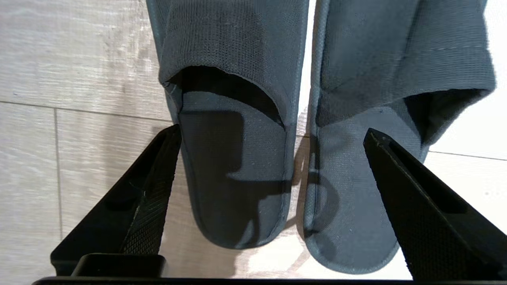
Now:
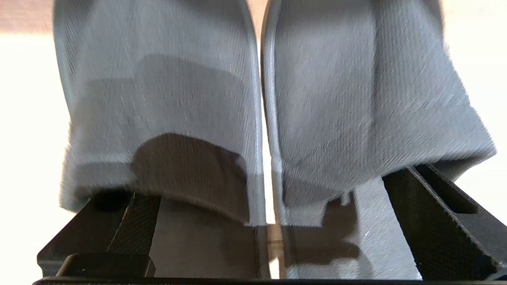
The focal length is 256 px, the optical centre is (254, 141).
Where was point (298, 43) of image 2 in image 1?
out of view
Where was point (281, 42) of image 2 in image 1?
out of view
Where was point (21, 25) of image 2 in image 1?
out of view
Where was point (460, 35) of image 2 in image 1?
out of view
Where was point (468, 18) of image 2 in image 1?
out of view
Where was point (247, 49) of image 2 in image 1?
out of view
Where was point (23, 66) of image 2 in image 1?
out of view
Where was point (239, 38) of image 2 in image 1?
out of view
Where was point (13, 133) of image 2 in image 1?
[109, 26]
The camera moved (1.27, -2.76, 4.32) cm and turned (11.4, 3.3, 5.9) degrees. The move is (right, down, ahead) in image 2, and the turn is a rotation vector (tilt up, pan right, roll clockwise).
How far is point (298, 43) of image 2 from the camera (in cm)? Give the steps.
Same point in image 1: out of view, so can't triangulate
Depth by eye ≈ 12.0 cm
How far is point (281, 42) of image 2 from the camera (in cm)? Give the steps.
Same point in image 1: out of view, so can't triangulate
Depth by eye ≈ 12.0 cm
